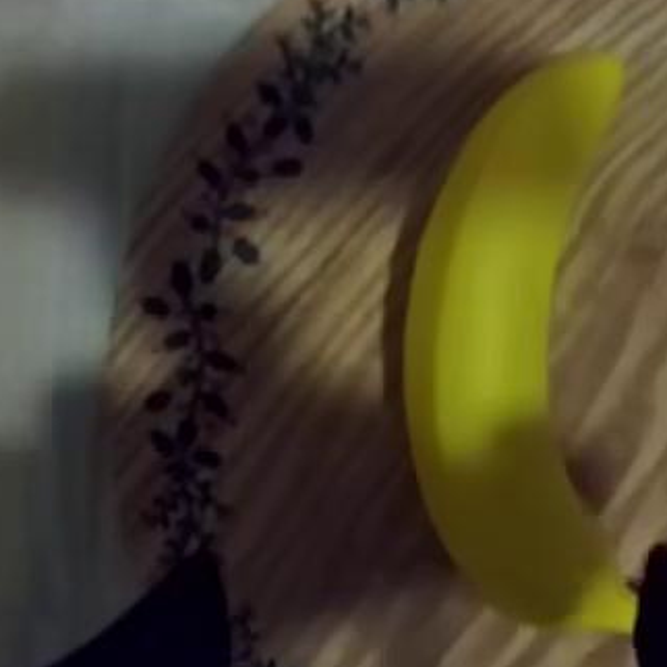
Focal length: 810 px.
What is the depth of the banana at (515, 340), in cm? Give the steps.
Physical span ≈ 14.7 cm
Opposite edges: (510, 89), (522, 619)
Apparent span = √((522 − 510)² + (619 − 89)²) = 530 px
Depth = focal length × physical span ÷ apparent span = 810 × 14.7 ÷ 530 = 22.5 cm
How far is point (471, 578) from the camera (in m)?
0.219
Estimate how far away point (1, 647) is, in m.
0.226
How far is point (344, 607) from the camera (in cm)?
22.7
